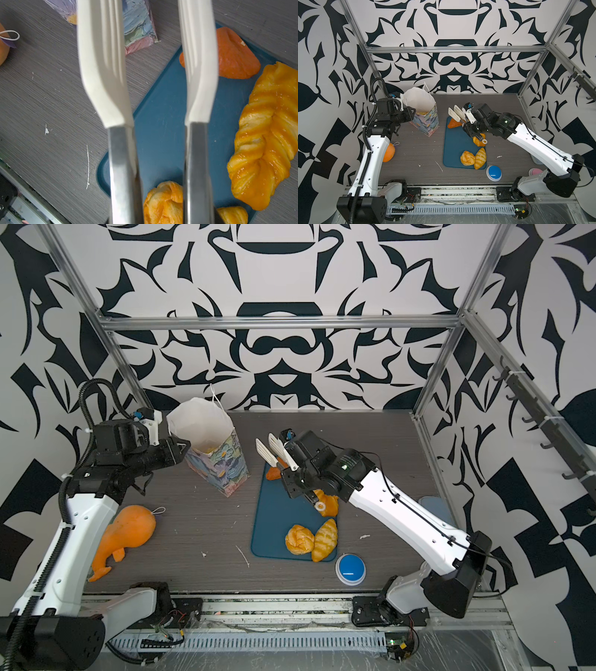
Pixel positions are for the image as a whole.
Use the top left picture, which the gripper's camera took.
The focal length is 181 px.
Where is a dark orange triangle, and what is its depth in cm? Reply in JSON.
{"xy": [234, 57], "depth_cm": 31.7}
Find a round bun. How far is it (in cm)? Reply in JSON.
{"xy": [164, 211], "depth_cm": 28.5}
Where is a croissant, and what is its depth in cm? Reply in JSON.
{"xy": [231, 219], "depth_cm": 28.4}
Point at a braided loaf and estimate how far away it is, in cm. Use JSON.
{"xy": [268, 137], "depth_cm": 30.2}
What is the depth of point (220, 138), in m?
0.334
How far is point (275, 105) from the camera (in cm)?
30.6
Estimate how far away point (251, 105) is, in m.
0.310
